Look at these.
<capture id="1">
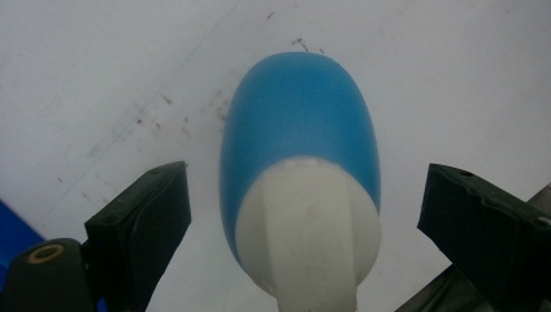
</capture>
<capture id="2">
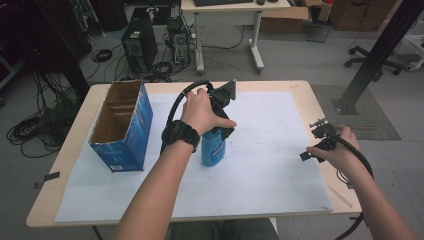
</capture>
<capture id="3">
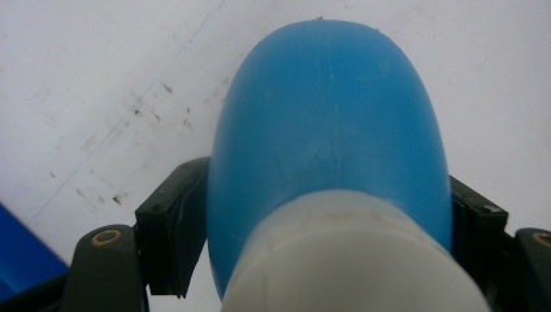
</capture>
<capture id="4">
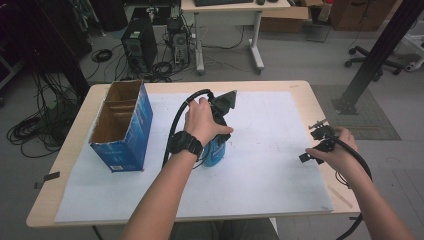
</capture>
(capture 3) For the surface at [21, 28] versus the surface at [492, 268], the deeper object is the surface at [21, 28].
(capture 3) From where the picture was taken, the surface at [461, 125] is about 8.2 inches away.
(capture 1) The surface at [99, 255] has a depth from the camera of 2.5 inches.
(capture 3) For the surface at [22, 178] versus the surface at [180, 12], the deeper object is the surface at [22, 178].
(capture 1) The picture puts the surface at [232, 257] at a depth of 10.4 inches.
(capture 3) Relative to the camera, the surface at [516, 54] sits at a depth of 7.8 inches.
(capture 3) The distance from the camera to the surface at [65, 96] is 8.7 inches.
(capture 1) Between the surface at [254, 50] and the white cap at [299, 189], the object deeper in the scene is the surface at [254, 50].
